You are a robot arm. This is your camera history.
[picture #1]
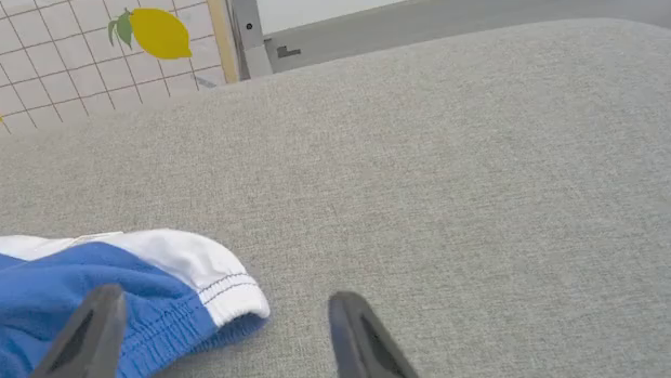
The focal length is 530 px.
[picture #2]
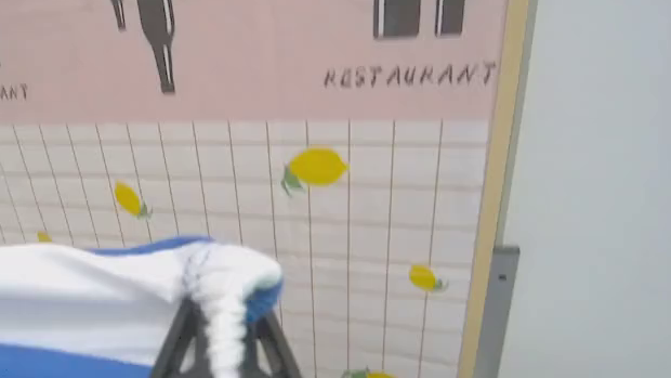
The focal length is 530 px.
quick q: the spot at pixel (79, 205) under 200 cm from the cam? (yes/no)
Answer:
yes
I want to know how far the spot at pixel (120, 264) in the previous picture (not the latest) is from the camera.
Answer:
18.7 cm
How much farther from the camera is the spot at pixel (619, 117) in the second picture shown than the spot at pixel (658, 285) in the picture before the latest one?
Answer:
52.6 cm
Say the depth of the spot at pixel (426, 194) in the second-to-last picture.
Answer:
25.9 cm
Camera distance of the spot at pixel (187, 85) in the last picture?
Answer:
64.8 cm
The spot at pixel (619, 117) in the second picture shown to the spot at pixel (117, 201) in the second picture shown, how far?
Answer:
64.9 cm
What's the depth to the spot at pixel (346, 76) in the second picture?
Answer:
61.5 cm
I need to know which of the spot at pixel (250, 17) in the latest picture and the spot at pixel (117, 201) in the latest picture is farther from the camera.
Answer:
the spot at pixel (117, 201) in the latest picture
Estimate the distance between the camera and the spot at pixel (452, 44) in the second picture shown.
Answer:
58.8 cm
